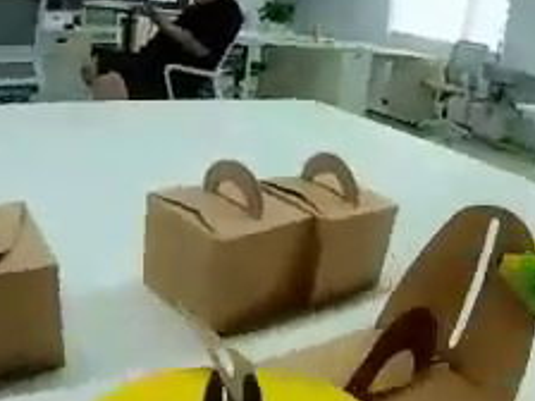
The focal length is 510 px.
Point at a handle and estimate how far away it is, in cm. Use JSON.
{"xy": [220, 173], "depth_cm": 40.6}
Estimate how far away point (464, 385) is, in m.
0.198
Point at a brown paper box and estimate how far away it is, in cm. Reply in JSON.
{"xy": [438, 392], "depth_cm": 19.4}
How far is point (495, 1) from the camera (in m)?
4.297
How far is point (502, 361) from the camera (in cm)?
19.0
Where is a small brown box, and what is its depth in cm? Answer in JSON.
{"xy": [354, 218], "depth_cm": 40.5}
